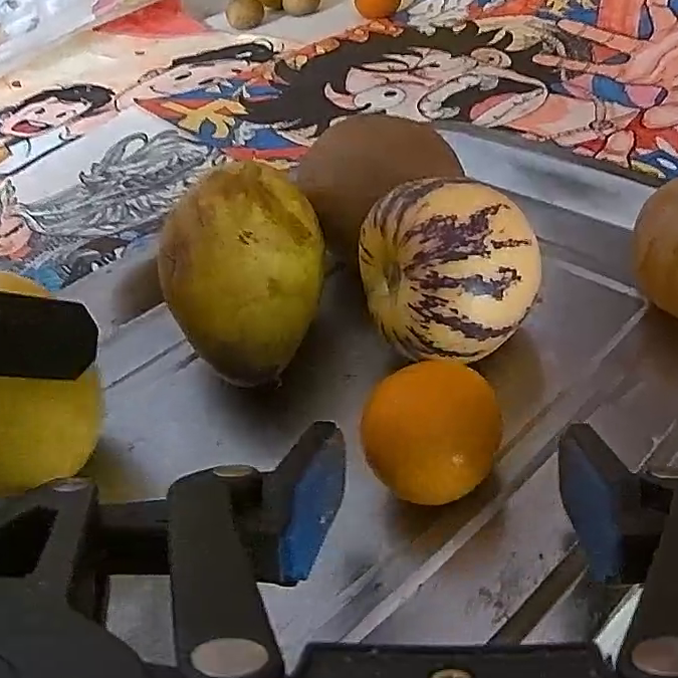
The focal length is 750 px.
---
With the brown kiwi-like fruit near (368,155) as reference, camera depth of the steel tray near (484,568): closer.
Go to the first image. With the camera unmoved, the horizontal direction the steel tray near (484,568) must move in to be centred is left.
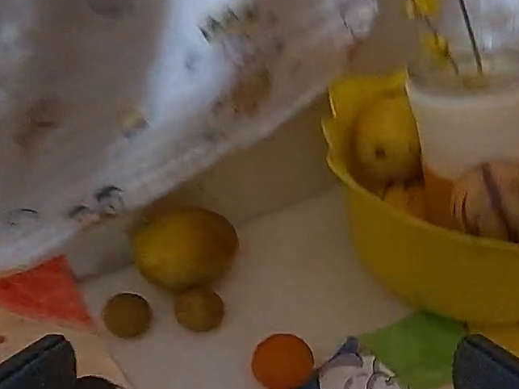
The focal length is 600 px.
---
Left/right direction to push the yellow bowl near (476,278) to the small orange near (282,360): left.
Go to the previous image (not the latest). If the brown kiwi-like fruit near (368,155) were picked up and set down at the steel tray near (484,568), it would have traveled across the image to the right.
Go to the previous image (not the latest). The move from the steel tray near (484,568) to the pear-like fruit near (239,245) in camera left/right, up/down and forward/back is 6.6 centimeters to the left, 7.2 centimeters up and 4.4 centimeters forward.
